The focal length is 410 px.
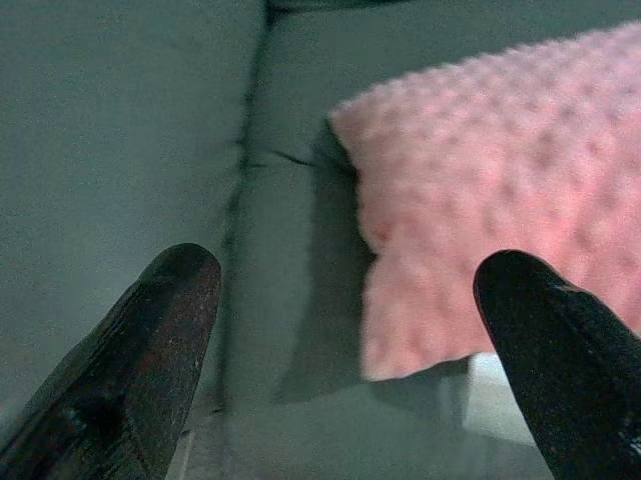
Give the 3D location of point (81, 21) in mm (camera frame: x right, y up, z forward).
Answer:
(-173, 156, 289)

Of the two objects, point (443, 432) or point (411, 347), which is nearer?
point (411, 347)

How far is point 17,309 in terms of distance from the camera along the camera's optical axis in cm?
21.9

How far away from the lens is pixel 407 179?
220 mm

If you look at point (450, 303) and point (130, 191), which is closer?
point (450, 303)

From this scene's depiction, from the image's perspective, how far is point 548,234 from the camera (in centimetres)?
18.4

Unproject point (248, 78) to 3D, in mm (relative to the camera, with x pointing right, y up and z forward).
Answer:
(-79, 169, 424)

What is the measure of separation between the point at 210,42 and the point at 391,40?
0.200m

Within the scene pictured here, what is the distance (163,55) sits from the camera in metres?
0.308

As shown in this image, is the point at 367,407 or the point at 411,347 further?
the point at 367,407

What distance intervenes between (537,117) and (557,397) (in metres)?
0.176

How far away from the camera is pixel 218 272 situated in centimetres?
10.8

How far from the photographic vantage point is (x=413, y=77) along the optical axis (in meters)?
0.279

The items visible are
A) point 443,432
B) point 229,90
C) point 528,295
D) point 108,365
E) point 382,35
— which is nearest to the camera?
point 108,365

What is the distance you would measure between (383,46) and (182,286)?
1.429ft

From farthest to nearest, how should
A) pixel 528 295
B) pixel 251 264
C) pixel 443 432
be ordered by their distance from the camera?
pixel 251 264, pixel 443 432, pixel 528 295

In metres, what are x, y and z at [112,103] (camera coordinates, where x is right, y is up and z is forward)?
(-0.142, 0.092, 0.271)

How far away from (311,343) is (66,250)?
0.157 metres

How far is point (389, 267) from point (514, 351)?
124 mm

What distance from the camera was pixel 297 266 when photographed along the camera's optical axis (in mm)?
295

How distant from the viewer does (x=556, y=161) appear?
0.192 meters

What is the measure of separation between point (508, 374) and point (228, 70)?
36.4 centimetres

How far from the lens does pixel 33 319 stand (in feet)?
0.723
